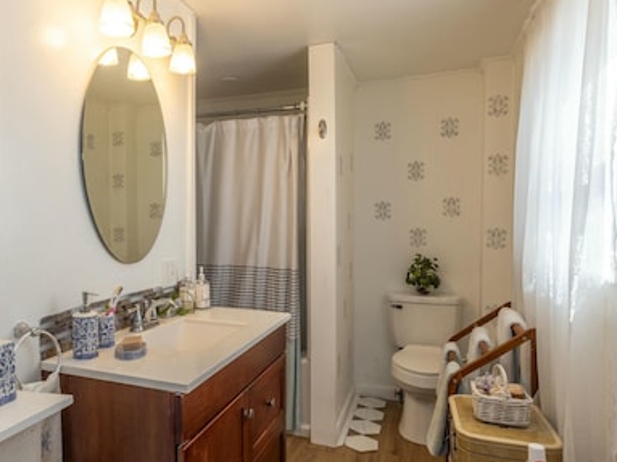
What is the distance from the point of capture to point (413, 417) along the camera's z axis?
2826 mm

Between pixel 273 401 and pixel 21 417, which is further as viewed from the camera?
pixel 273 401

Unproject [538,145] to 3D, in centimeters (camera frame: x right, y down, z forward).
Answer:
(88, -34, 201)

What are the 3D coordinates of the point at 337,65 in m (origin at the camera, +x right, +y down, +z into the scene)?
(0.14, -0.95, 2.72)

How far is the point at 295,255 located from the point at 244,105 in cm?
150

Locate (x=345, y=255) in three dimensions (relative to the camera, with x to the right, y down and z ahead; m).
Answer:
(0.21, 0.16, 3.06)

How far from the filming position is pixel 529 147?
228 cm

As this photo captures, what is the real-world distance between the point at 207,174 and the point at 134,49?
1.19m

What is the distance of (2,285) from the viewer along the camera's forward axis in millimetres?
1128

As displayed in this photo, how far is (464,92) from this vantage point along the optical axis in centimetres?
334

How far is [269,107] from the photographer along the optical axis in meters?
3.52

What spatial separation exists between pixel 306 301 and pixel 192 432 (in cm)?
171

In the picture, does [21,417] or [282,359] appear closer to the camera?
[21,417]

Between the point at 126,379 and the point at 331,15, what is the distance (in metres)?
1.89

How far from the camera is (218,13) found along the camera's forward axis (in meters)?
2.14

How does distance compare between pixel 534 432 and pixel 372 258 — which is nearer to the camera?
pixel 534 432

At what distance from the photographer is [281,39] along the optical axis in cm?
250

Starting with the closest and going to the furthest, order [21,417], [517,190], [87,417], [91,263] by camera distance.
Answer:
[21,417] → [87,417] → [91,263] → [517,190]

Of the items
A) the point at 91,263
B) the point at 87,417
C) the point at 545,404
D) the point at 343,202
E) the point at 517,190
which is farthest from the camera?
the point at 343,202

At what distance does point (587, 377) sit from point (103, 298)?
4.95 ft

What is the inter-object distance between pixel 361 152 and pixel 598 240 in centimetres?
221

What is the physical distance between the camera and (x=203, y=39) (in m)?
2.43

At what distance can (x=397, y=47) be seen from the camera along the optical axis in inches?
110
